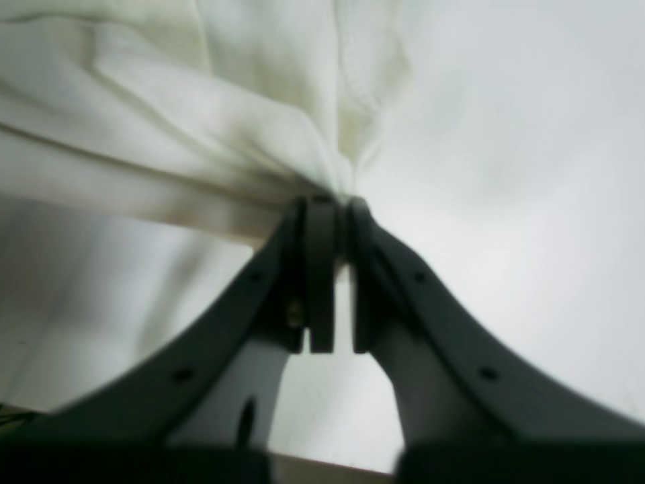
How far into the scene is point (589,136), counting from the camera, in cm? 19.0 cm
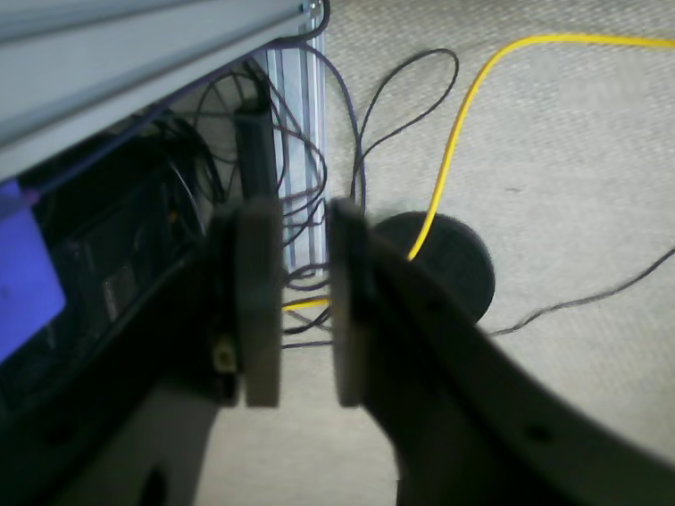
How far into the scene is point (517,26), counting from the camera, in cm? 58.6 cm
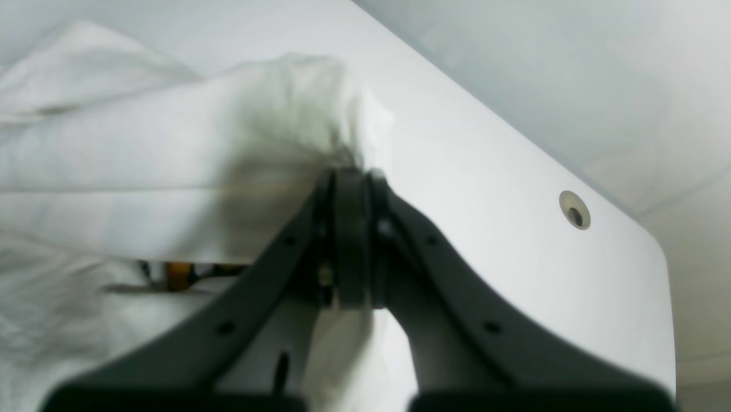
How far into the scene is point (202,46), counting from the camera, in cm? 37.0 cm
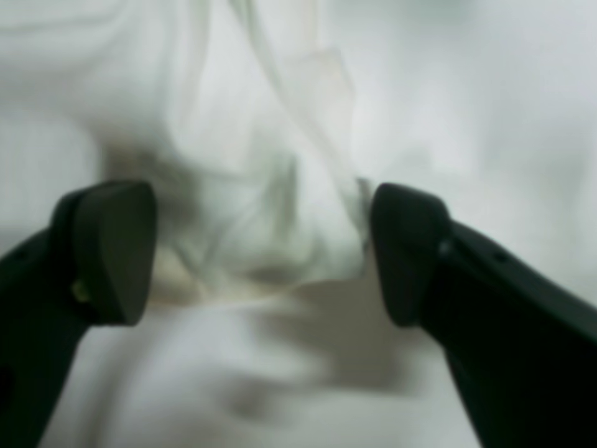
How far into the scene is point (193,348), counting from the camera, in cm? 15.0 cm
